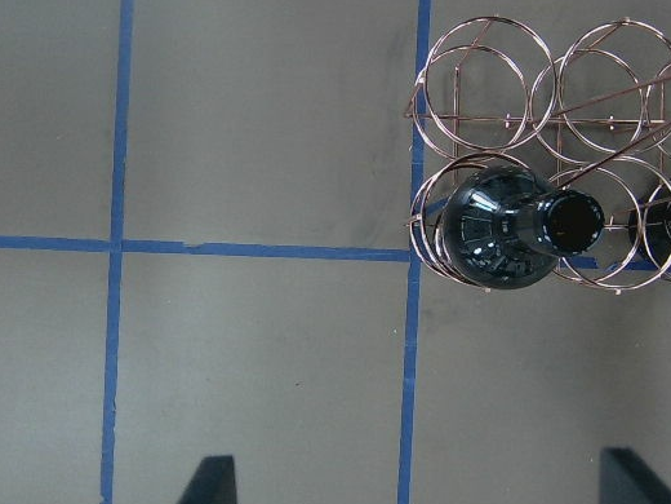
1. Camera-to-point at (40, 73) range?
A: 121 mm
B: 60 mm
C: 496 mm
D: 245 mm
C
2. Camera-to-point at (105, 436) range?
A: 252 mm
B: 505 mm
C: 178 mm
D: 357 mm
B
3. Camera-to-basket @ (572, 127) range?
A: 475 mm
B: 238 mm
A
